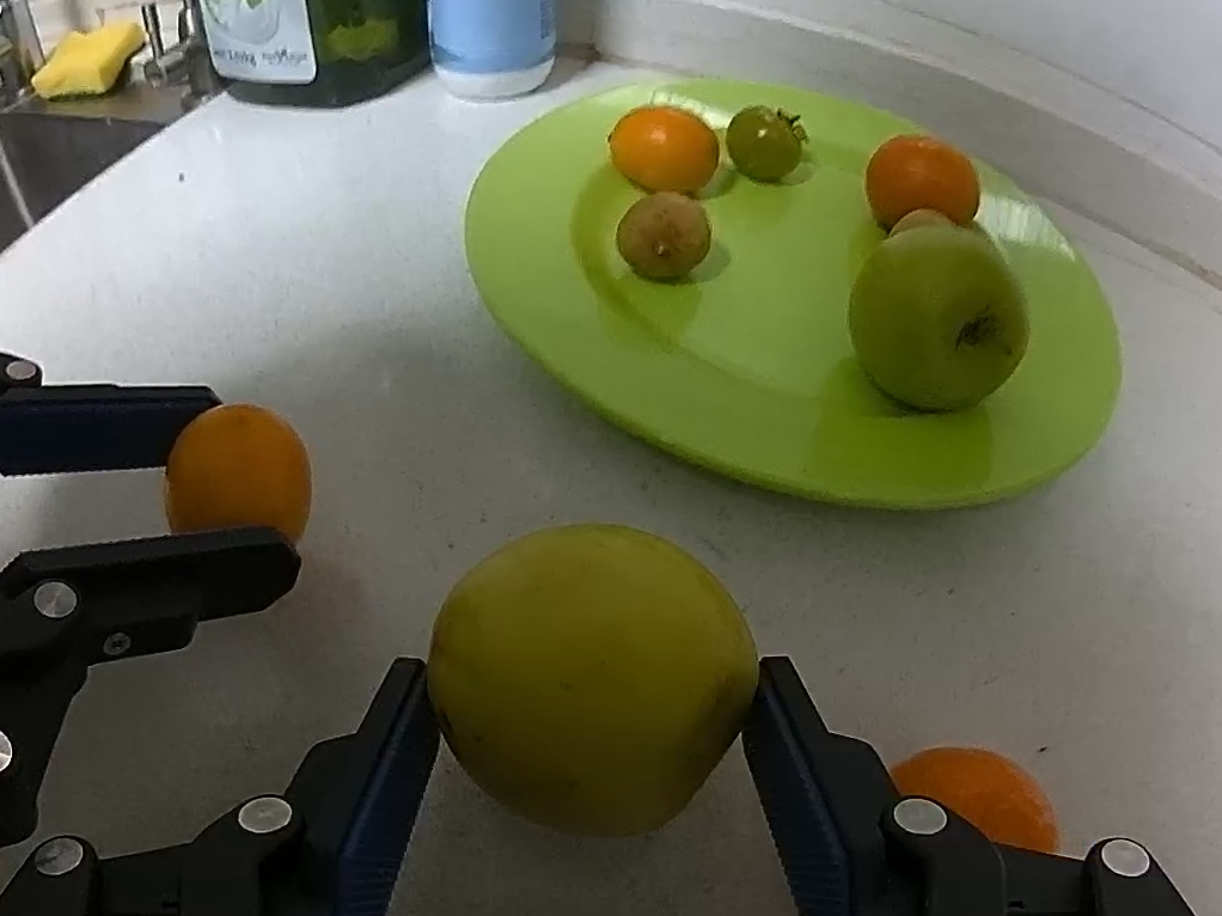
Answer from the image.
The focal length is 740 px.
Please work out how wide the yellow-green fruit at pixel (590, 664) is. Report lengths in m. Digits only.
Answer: 0.047
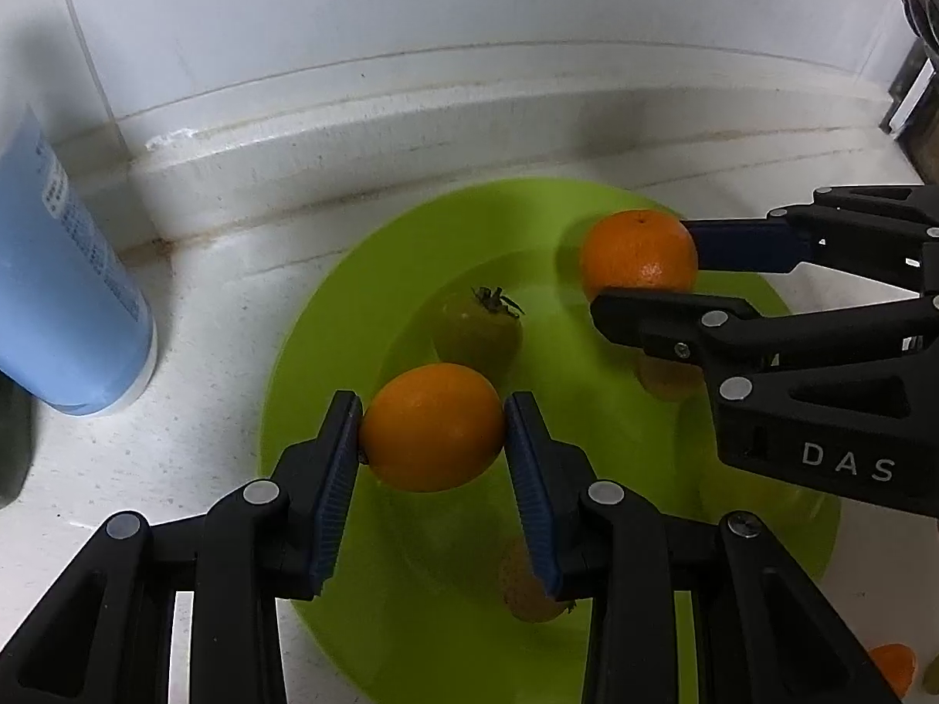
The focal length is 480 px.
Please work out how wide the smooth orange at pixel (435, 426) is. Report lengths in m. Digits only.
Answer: 0.035
